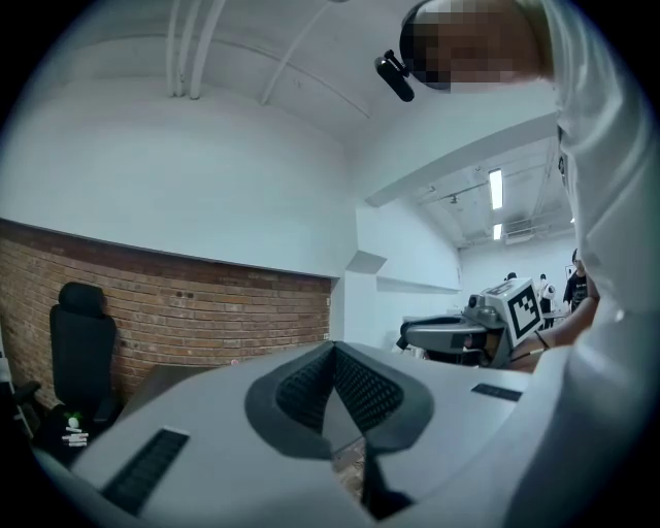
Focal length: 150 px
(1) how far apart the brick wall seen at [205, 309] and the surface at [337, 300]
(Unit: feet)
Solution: 3.2
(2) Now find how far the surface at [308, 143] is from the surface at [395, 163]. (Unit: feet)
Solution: 3.0
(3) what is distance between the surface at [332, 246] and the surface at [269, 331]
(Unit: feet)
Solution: 2.7
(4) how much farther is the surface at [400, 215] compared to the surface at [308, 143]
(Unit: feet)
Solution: 2.9
